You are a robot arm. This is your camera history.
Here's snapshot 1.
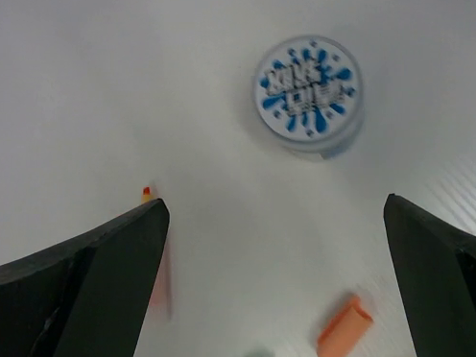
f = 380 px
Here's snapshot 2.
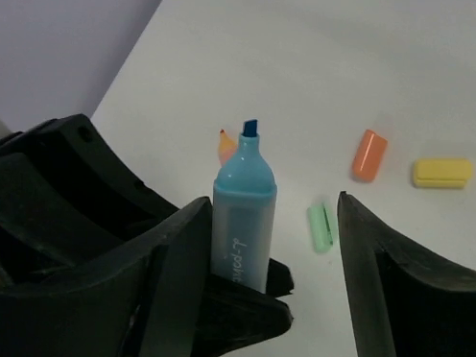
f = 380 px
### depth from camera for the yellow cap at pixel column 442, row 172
298mm

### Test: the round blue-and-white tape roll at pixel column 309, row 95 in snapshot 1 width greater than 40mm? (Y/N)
Y

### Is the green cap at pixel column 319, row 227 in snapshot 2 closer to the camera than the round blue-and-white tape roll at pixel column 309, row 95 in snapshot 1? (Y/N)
N

